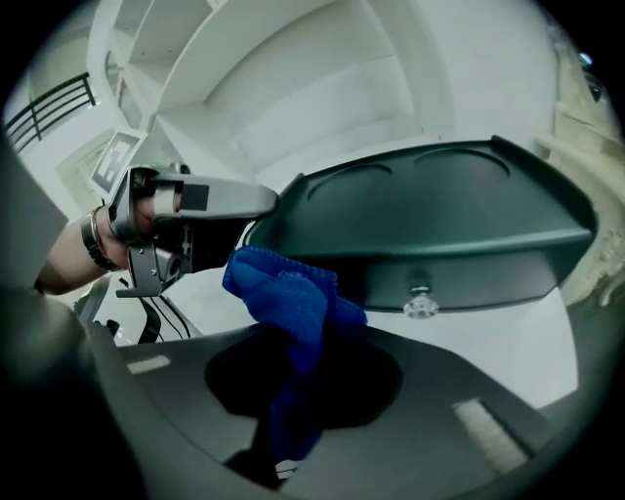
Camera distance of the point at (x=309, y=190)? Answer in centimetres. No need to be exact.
16 cm from the camera.
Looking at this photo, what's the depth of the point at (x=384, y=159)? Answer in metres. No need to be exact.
About 0.14 m.
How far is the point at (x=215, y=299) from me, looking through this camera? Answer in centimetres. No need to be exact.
22 cm from the camera.
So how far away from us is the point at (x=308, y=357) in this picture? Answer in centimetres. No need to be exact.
That's 9 cm.
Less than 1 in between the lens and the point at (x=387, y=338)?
no
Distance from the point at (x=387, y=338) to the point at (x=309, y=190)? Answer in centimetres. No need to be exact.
I'd say 15 cm.
